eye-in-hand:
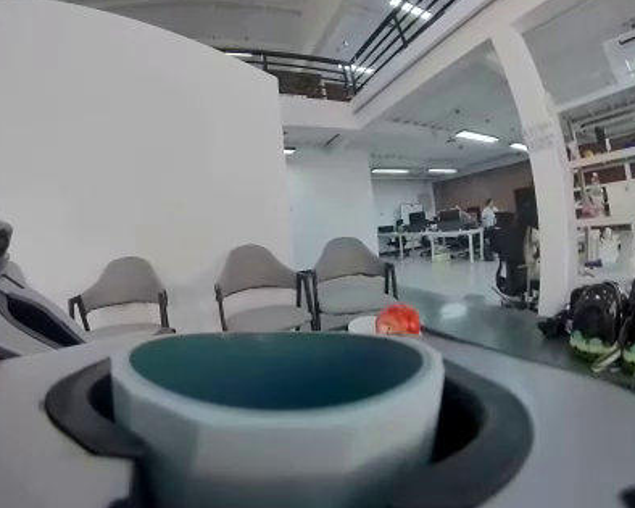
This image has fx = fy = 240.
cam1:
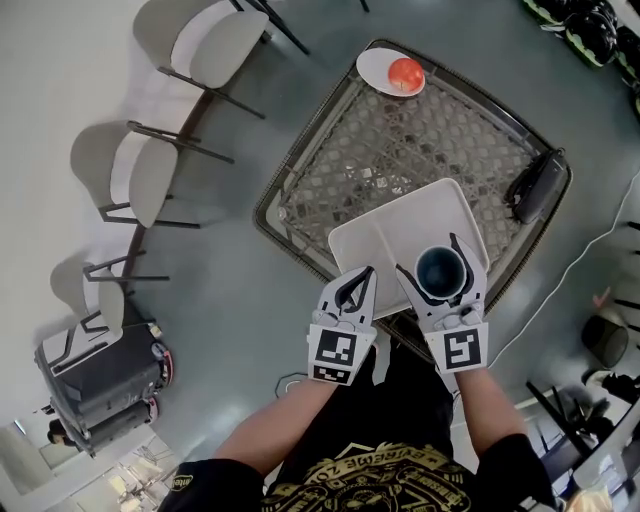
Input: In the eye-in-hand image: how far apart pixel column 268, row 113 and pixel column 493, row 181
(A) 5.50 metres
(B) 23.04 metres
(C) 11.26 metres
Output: A
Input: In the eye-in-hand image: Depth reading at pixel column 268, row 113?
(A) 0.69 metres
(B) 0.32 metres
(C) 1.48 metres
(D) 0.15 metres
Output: C
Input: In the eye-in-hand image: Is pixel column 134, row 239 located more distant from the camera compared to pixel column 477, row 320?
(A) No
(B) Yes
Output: A
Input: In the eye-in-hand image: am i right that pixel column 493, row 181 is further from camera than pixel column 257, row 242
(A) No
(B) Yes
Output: B
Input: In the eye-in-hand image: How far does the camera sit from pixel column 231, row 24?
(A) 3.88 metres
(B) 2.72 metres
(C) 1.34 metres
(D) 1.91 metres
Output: A
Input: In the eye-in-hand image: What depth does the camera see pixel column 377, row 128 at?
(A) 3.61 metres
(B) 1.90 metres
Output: A
